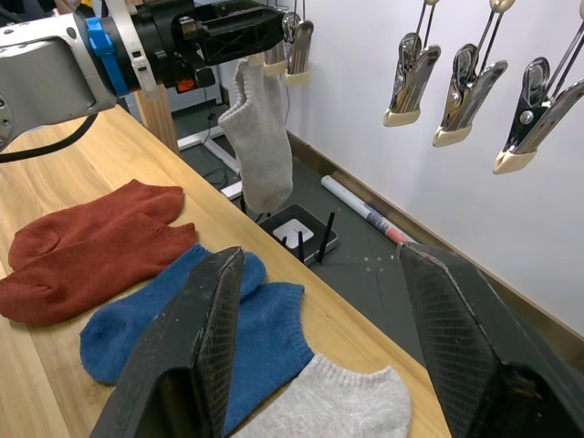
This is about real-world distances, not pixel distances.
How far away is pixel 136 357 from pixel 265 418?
0.786 ft

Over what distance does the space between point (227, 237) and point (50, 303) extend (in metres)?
0.176

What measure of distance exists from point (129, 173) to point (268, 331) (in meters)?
0.306

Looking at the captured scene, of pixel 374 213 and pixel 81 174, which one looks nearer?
pixel 81 174

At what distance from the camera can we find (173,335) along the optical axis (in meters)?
0.063

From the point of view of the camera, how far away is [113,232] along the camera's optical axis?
38.1 cm

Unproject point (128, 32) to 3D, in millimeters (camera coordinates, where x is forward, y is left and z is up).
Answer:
(222, 103, 117)

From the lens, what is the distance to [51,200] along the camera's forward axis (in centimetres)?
44.0

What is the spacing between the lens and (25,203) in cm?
43.7

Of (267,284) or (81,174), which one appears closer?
(267,284)

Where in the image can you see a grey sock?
(260, 145)

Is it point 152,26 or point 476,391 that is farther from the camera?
point 152,26

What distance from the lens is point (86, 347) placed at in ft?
0.990

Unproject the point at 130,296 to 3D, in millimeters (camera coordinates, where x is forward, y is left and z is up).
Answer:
(340, 154, -75)

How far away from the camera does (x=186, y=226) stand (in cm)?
39.8

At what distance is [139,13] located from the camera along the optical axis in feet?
0.735

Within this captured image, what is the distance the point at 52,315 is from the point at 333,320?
256 millimetres

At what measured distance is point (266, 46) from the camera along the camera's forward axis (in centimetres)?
25.2
